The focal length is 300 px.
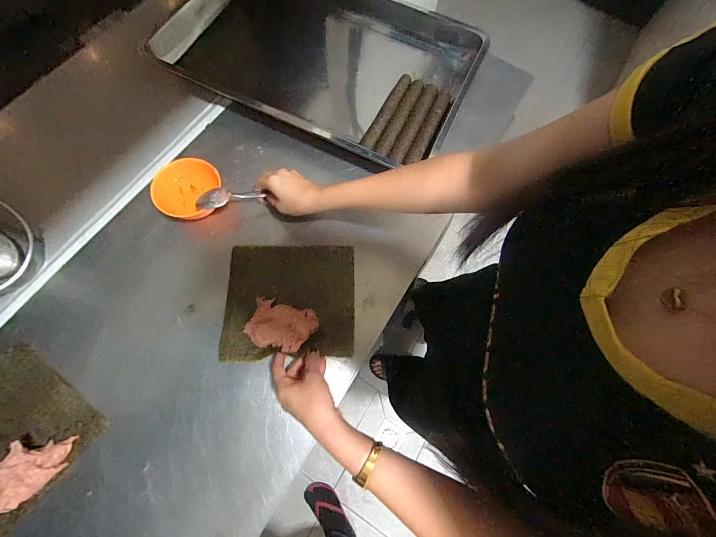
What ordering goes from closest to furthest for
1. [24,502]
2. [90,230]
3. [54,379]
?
[24,502], [54,379], [90,230]

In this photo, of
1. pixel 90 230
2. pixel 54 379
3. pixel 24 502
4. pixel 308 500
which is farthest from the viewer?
pixel 308 500

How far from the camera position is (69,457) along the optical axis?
1.301ft

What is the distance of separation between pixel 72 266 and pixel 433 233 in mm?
595

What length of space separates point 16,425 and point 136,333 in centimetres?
17.5

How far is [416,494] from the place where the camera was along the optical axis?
305 millimetres

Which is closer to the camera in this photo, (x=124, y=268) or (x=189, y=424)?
(x=189, y=424)

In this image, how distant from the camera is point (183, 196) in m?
0.51

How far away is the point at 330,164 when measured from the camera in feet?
1.85

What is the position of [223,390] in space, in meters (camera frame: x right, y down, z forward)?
(-0.195, 0.178, 0.439)

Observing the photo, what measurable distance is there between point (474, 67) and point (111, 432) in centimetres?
85.4

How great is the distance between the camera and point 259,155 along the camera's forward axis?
564 mm

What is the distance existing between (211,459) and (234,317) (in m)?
0.19

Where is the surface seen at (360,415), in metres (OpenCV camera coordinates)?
(0.010, 0.567, 1.164)

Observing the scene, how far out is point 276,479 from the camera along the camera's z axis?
0.41m

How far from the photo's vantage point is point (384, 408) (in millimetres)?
1185

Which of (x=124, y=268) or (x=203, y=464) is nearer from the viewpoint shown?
(x=203, y=464)

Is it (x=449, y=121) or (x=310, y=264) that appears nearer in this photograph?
(x=310, y=264)

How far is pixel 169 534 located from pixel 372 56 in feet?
2.94

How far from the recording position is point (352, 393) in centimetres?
118.4

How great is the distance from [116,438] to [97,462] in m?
0.03

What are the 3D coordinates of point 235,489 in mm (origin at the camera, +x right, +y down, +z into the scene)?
(-163, 294, 403)

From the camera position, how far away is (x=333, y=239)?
519mm
